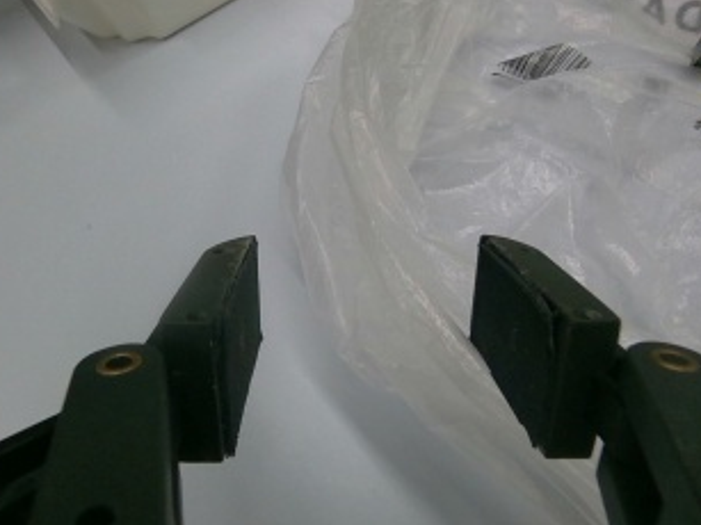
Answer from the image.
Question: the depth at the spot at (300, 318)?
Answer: 0.184 meters or so.

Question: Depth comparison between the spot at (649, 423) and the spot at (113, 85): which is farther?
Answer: The spot at (113, 85) is farther.

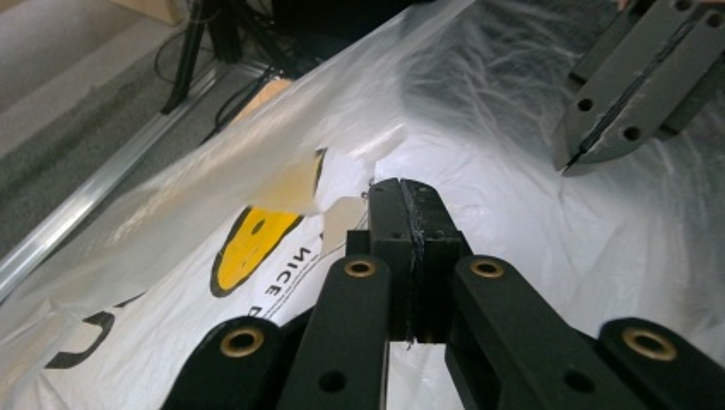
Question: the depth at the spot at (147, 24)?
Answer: 1.607 meters or so.

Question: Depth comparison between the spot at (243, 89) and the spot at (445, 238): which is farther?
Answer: The spot at (243, 89) is farther.

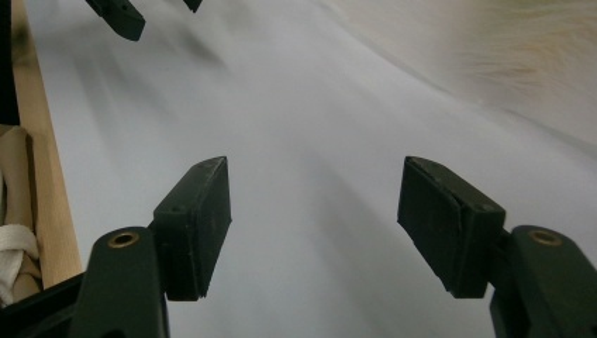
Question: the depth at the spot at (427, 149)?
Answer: 0.170 meters or so.

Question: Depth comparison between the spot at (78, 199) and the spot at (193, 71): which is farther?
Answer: The spot at (193, 71) is farther.

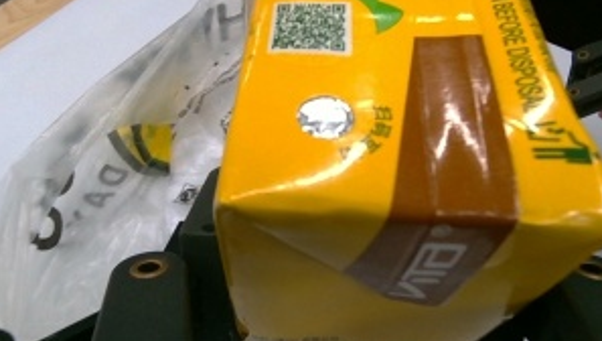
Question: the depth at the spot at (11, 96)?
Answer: 0.280 meters or so.

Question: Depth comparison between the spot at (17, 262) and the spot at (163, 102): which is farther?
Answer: The spot at (163, 102) is farther.

